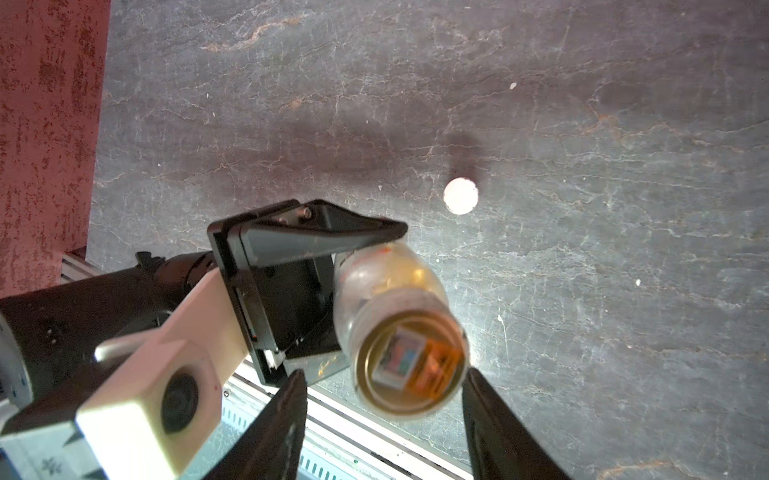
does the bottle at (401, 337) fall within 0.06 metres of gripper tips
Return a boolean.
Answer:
True
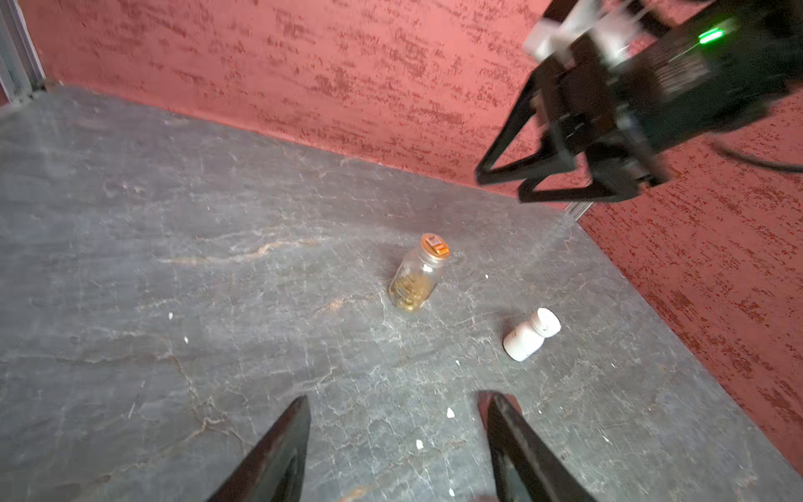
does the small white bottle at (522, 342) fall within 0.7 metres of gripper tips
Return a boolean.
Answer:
True
